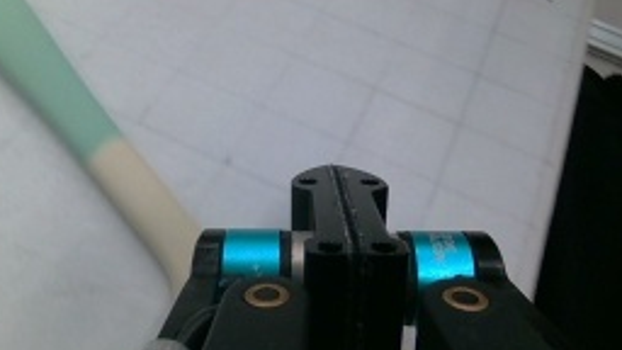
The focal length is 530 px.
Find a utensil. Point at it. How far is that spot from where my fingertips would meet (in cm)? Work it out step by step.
Where the fingertips would meet: pixel (329, 222), depth ≈ 11.4 cm
Utensil: pixel (13, 42), depth ≈ 13.5 cm
Forward = object depth - fingertip depth = 13.5 - 11.4 = 2.1 cm
Right of the fingertips ≈ -7.9 cm
Down from the fingertips ≈ -4.5 cm
Distance = sqrt(forward^2 + right^2 + down^2) = sqrt(2.1^2 + (-7.9)^2 + (-4.5)^2) = 9.3 cm
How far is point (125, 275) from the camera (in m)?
0.111
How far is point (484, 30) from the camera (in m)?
0.158
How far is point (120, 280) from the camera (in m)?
0.110
